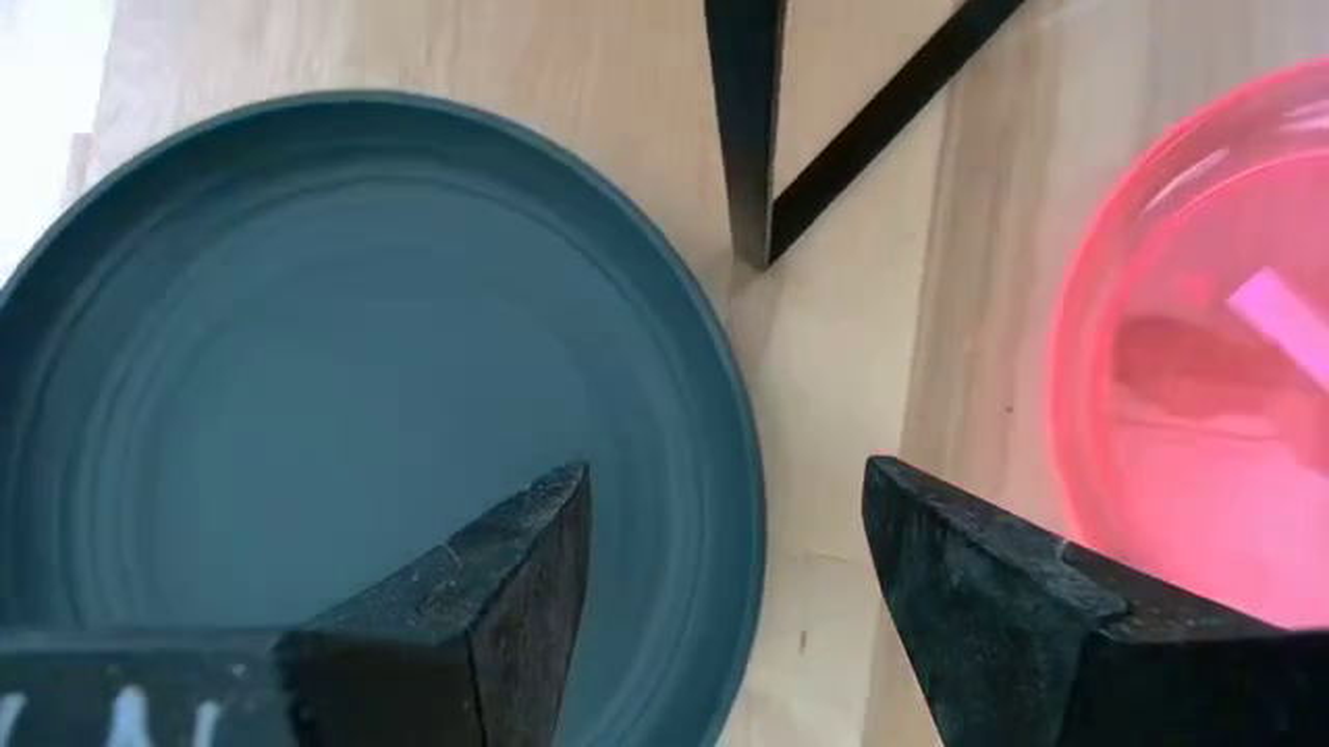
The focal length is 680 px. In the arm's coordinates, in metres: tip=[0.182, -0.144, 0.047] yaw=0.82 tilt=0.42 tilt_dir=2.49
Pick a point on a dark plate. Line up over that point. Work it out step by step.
Dark plate: pixel (354, 374)
Where the gripper would land: (723, 474)
Offset right in the image ~ -0.095 m
Offset up in the image ~ 0.026 m
Image right, in the arm's axes = (cos(yaw), sin(yaw)) = (cos(0.82), sin(0.82)) = (0.682, 0.731)
Image up, in the arm's axes = (-sin(yaw), cos(yaw)) = (-0.731, 0.682)
Move = offset right * image right + offset up * image up = -0.095 * (0.682, 0.731) + 0.026 * (-0.731, 0.682) = (-0.084, -0.052) m
Target = tip + move = (0.182, -0.144) + (-0.084, -0.052) = (0.098, -0.196) m
Length of the move = sqrt((-0.084)**2 + (-0.052)**2) = 0.099 m
Lined up already (within 0.02 m)? 0.099 >= 0.02, so no
